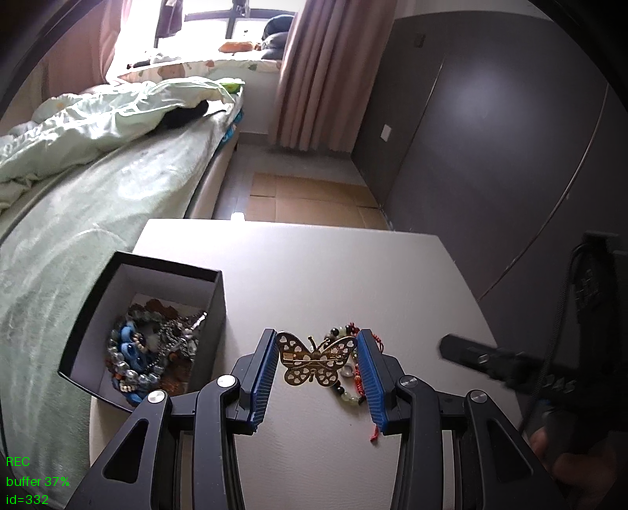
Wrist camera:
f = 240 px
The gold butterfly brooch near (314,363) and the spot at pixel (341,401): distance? The vector from the gold butterfly brooch near (314,363) to the spot at pixel (341,401) has a length of 8.8 centimetres.
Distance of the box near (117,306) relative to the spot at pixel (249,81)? The spot at pixel (249,81) and the box near (117,306) sit about 159.3 centimetres from each other.
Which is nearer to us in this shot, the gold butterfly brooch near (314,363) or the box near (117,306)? When the gold butterfly brooch near (314,363) and the box near (117,306) are compared by distance to the camera, the closer is the gold butterfly brooch.
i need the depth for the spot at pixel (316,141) The depth of the spot at pixel (316,141) is 142.9 centimetres.
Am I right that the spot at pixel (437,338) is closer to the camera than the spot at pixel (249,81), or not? yes
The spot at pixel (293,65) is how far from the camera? The spot at pixel (293,65) is at a depth of 100.8 centimetres.
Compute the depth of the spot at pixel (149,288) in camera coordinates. In camera coordinates, the spot at pixel (149,288) has a depth of 17.9 centimetres.
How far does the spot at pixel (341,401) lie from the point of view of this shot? Relative to the camera, the spot at pixel (341,401) sits at a depth of 17.5 centimetres.
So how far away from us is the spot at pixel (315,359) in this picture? The range from the camera to the spot at pixel (315,359) is 11.4 centimetres.
